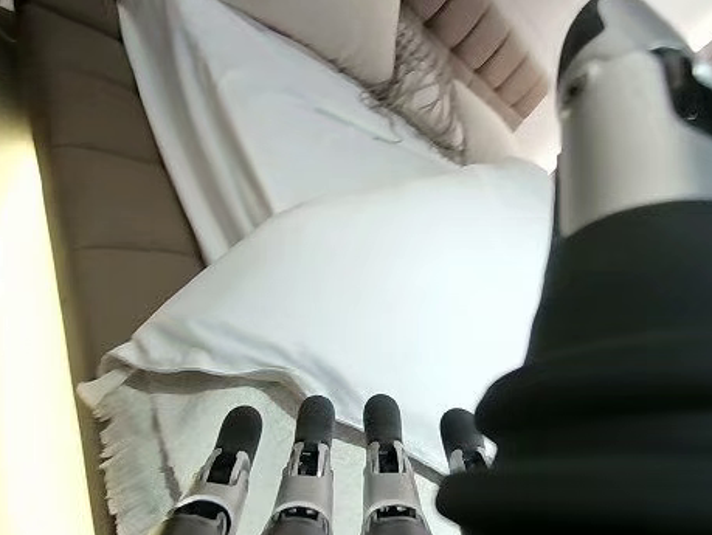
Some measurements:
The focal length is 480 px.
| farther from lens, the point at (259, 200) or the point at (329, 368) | point at (259, 200) |
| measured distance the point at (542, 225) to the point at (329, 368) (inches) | 30 |
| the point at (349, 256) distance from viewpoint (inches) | 23 |
